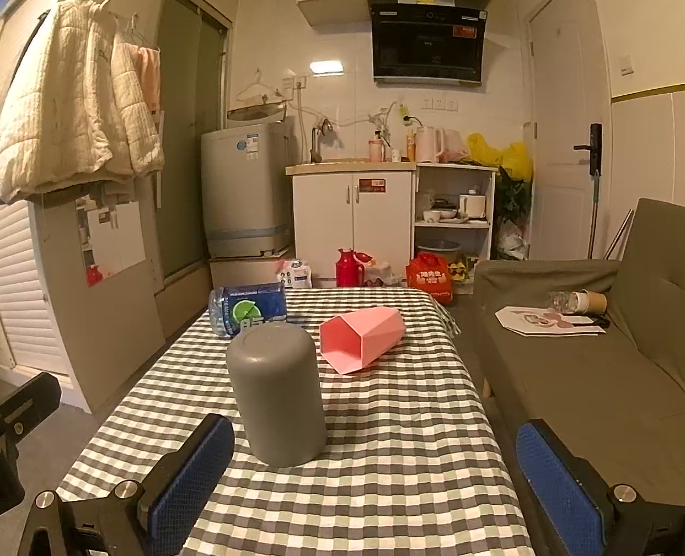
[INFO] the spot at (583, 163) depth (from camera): 128.7 centimeters
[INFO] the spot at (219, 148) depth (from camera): 182.8 centimeters
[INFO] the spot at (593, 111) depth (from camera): 112.5 centimeters
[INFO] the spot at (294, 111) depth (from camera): 220.3 centimeters
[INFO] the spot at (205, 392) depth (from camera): 34.4 centimeters
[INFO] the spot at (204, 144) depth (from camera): 183.4 centimeters
